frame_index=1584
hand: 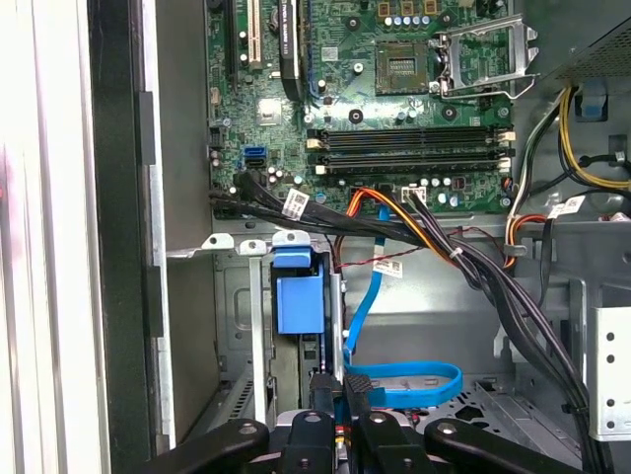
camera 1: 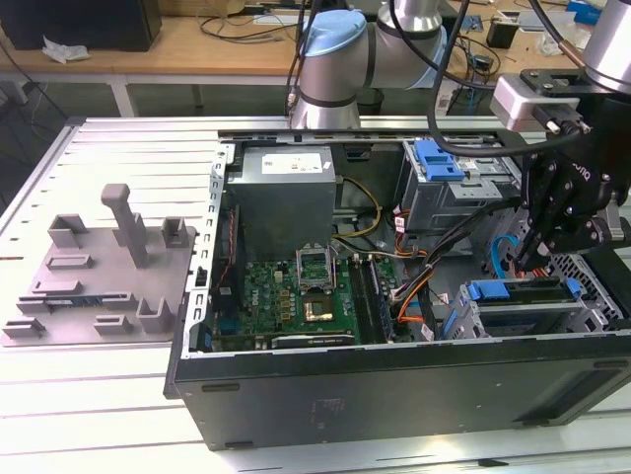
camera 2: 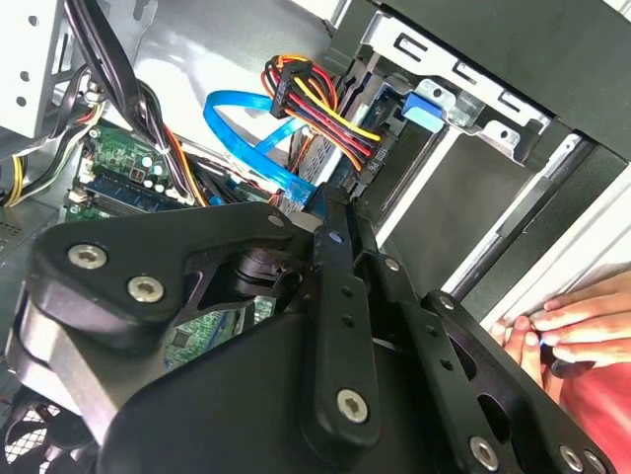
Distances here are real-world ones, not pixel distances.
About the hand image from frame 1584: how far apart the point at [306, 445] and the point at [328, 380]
They're about 0.062 meters apart.
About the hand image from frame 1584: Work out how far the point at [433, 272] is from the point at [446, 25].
Looks like 0.203 meters.
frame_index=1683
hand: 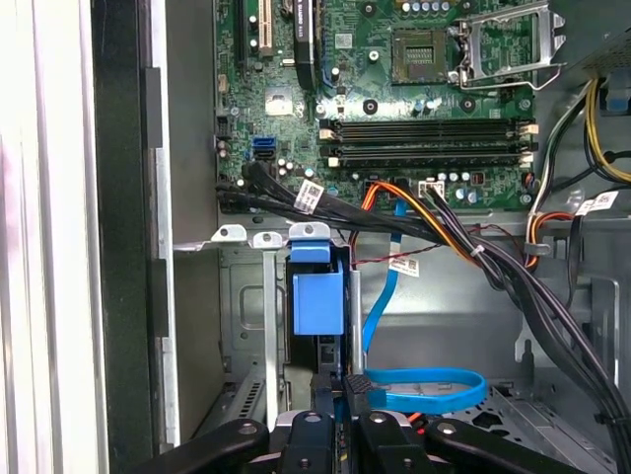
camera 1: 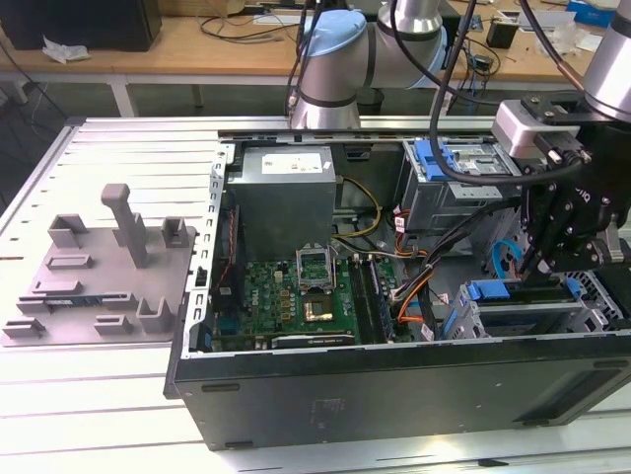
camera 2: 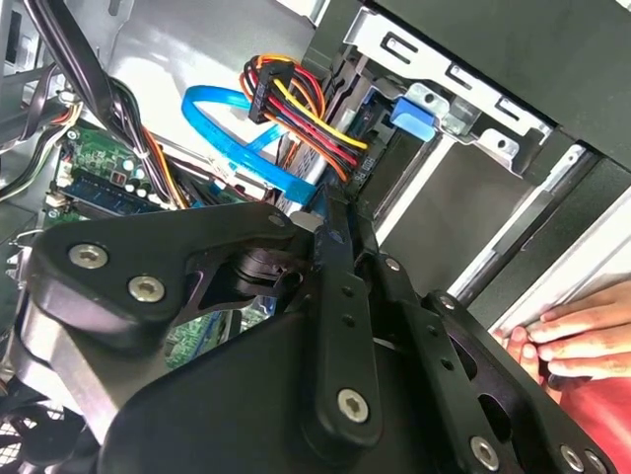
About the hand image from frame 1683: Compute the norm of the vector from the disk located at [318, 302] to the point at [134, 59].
0.121 meters or so.
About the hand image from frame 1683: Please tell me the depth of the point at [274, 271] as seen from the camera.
It's 0.171 meters away.
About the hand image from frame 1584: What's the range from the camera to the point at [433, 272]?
0.339 meters.
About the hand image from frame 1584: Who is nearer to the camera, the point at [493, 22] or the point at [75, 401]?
The point at [493, 22] is closer.
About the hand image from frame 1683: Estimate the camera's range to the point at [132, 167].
It's 0.151 meters away.
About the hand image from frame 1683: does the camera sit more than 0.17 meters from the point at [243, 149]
Yep
